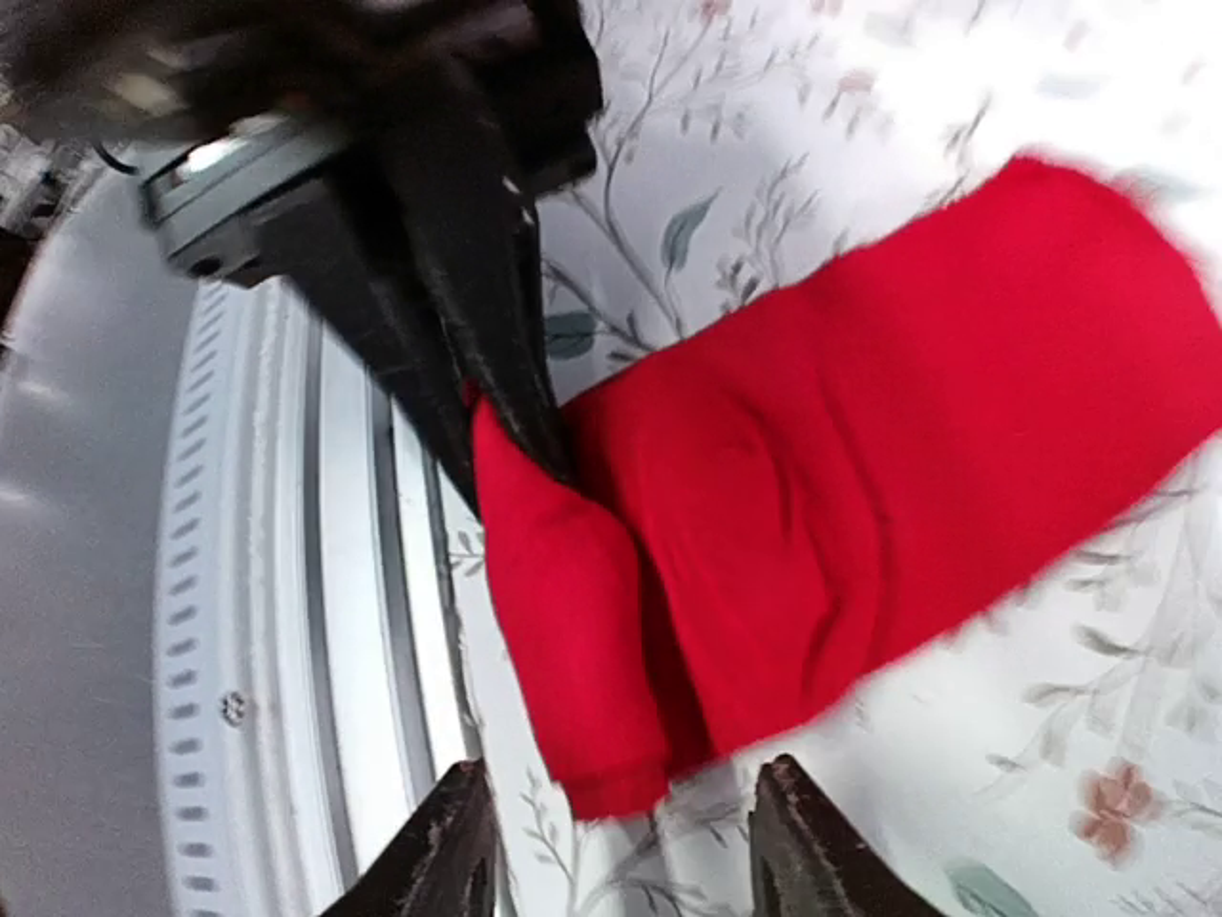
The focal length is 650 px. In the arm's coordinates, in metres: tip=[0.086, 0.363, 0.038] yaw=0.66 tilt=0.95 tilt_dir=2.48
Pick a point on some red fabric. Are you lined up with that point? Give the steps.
Red fabric: pixel (829, 476)
Spot straight below the gripper: (627, 786)
Error right in the picture ≈ 0.038 m
Error up in the picture ≈ 0.055 m
Picture right, in the arm's axes = (cos(yaw), sin(yaw)) = (cos(0.66), sin(0.66)) = (0.790, 0.613)
Picture up, in the arm's axes = (-sin(yaw), cos(yaw)) = (-0.613, 0.790)
Move = error right * picture right + error up * picture up = 0.038 * (0.790, 0.613) + 0.055 * (-0.613, 0.790) = (-0.004, 0.067) m
New position = tip + move = (0.086, 0.363) + (-0.004, 0.067) = (0.082, 0.430) m
Length of the move = sqrt((-0.004)^2 + 0.067^2) = 0.067 m
Lined up (within 0.02 m)? 0.067 >= 0.02, so no
